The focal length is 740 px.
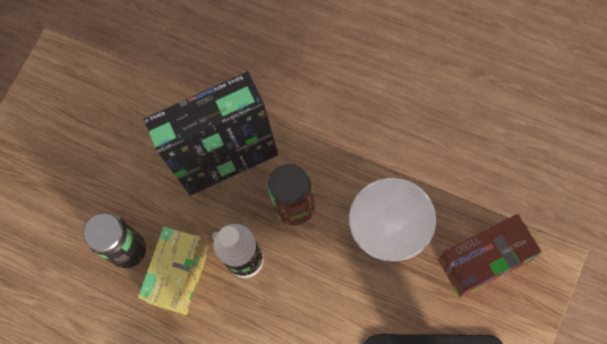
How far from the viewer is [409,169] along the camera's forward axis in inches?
82.89

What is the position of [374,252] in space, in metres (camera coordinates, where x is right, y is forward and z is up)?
(0.114, 1.186, -0.131)

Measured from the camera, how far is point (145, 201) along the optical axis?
49.56 inches

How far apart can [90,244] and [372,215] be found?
17.93 inches

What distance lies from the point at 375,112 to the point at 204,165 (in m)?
1.078

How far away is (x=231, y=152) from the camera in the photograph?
45.85 inches

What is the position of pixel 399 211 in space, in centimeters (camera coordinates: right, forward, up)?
(15.8, 122.2, -6.5)

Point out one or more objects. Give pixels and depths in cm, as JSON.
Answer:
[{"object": "bottle", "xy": [238, 250], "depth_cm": 107.7}, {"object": "jar", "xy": [291, 194], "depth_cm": 110.1}, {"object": "box", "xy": [174, 271], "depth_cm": 113.7}]

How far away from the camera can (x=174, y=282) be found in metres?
1.132

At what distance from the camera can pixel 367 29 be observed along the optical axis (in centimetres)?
225.0

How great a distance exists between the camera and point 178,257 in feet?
3.753

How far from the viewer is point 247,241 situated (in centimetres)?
108.8

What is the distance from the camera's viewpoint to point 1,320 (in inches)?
47.61
